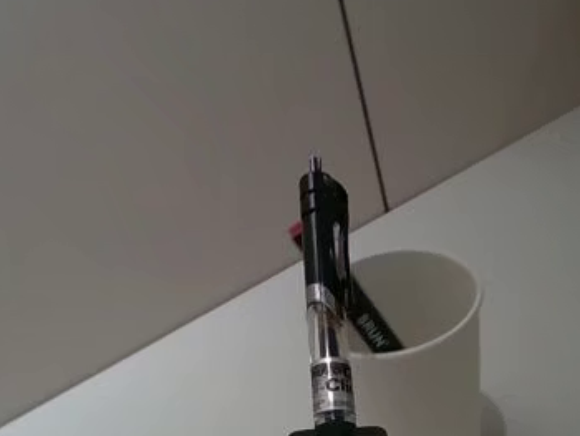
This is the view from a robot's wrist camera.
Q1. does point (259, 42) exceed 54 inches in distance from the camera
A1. No

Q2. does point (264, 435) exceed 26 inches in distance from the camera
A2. No

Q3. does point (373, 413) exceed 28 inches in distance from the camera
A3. No

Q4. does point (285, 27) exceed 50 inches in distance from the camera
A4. No

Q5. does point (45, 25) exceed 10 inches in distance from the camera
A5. Yes

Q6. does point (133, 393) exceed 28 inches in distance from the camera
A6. No

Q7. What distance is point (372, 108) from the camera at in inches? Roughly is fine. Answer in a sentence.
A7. I'd say 25 inches.

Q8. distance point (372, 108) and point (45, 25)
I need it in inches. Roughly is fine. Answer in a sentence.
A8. They're about 12 inches apart.

